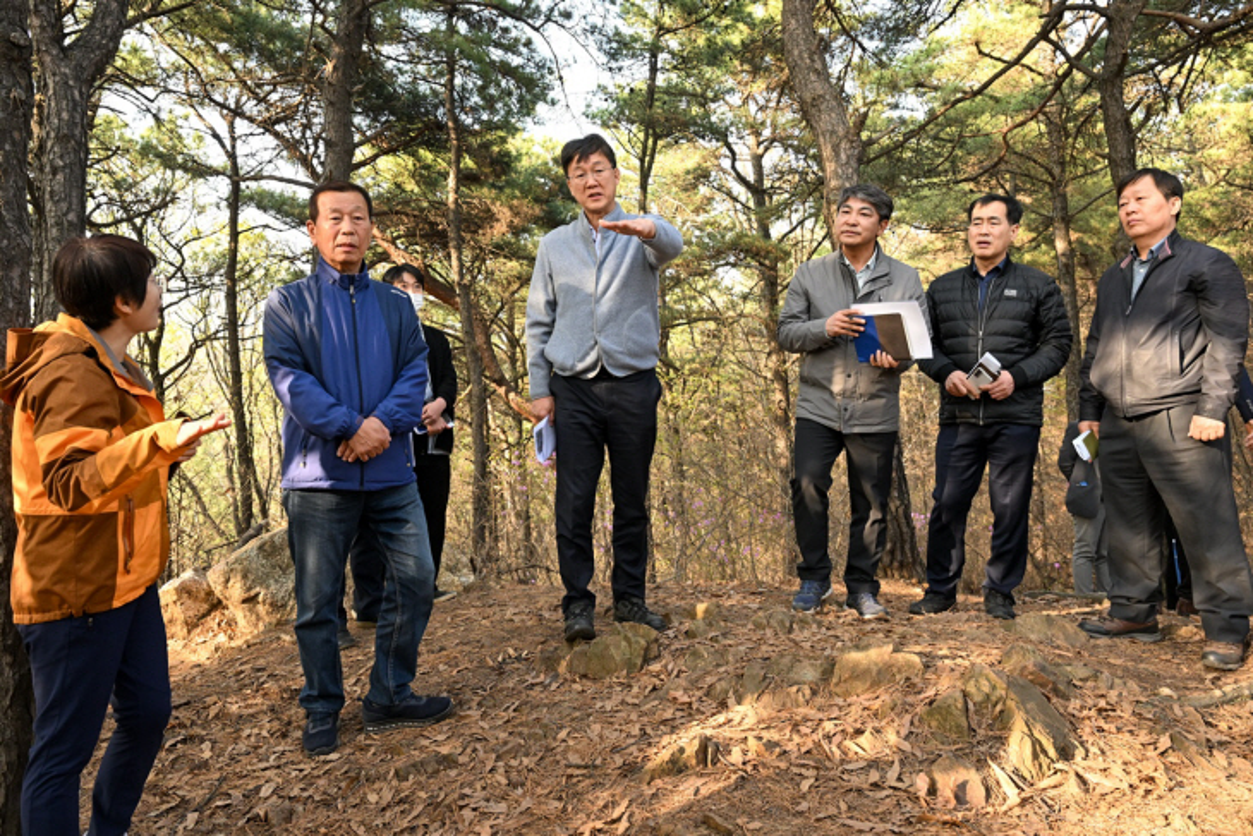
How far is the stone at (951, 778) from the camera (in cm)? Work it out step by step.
Opposite edges: (915, 788), (985, 788)
Physical size ≈ 23.6 cm
Apparent size = 985 − 915 = 70 px
Focal length ≈ 800 px
Depth = focal length × physical size / apparent size = 800 × 23.6 / 70 = 269.7 cm
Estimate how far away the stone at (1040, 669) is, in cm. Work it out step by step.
Opposite edges: (1002, 655), (1074, 691)
Physical size ≈ 33.3 cm
Apparent size = √((1074 − 1002)² + (691 − 655)²) = 80 px
Depth = focal length × physical size / apparent size = 800 × 33.3 / 80 = 333.0 cm
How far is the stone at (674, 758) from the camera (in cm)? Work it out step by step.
Opposite edges: (640, 782), (718, 743)
Physical size ≈ 31.7 cm
Apparent size = √((718 − 640)² + (782 − 743)²) = 87 px
Depth = focal length × physical size / apparent size = 800 × 31.7 / 87 = 291.5 cm
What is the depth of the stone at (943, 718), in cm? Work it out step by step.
Opposite edges: (951, 688), (951, 740)
Physical size ≈ 19.2 cm
Apparent size = 740 − 688 = 52 px
Depth = focal length × physical size / apparent size = 800 × 19.2 / 52 = 295.4 cm
